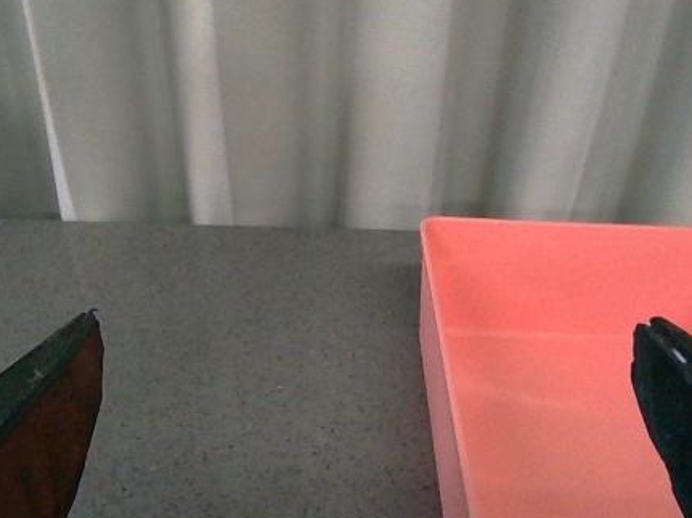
> What is the remaining forward travel for the fingers to reach the smooth pink plastic-looking bin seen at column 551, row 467 (centimeters)?
19 centimeters
> Which horizontal and vertical shift centers the end effector on the smooth pink plastic-looking bin (centimeters)?
Right 15 centimeters, down 29 centimeters
